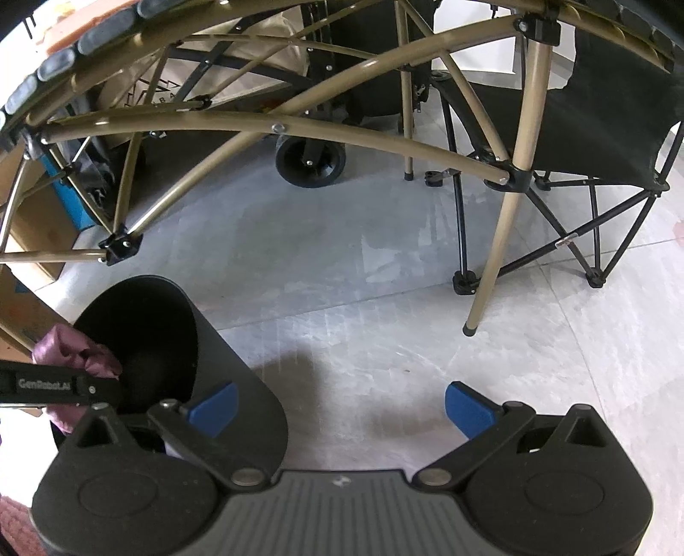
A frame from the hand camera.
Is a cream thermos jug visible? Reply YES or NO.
NO
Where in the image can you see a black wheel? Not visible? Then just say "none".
column 310, row 163
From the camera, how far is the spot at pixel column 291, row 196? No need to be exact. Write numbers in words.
seven hundred thirty-five millimetres
